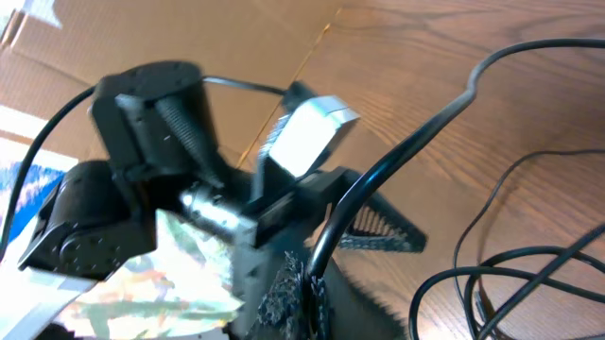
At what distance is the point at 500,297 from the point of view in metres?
0.374

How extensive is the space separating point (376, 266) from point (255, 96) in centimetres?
58.2

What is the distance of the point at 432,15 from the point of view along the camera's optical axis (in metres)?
0.613

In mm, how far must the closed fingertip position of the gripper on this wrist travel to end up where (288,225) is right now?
106

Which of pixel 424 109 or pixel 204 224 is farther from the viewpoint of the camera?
pixel 424 109

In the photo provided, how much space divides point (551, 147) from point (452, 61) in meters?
0.228

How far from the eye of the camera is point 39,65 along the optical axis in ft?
2.136

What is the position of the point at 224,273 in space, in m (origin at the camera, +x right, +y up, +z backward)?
(-0.279, -0.390, -1.134)

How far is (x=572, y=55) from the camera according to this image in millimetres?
410

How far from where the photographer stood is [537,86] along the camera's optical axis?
42.7 cm

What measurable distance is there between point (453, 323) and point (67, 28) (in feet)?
2.911

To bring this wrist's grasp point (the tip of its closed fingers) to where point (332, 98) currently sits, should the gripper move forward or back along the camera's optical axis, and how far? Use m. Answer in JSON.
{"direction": "forward", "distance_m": 0.087}

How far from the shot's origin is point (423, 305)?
43.4 centimetres

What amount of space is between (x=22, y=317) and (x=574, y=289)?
512 millimetres

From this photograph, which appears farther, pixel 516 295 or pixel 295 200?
pixel 516 295

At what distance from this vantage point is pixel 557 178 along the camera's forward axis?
37.4 centimetres

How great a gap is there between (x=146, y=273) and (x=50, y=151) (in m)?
0.478

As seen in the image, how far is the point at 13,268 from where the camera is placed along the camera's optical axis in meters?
0.197

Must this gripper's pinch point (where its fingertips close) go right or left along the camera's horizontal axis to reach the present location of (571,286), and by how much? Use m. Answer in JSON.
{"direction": "right", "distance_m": 0.297}

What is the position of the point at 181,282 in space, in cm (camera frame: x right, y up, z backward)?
(-41.3, -40.2, -107.0)

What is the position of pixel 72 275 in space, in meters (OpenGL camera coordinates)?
(-0.159, -0.075, -0.212)

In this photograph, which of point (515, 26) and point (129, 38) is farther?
point (129, 38)

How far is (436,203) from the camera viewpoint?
1.553 ft

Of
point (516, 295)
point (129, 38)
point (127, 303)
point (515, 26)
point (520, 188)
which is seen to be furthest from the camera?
point (127, 303)

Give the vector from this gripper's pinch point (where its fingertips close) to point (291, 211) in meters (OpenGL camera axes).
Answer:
(-0.005, 0.007, -0.108)

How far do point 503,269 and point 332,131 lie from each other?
354mm

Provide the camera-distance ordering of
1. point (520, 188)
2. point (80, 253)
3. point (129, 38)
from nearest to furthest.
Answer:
1. point (80, 253)
2. point (520, 188)
3. point (129, 38)
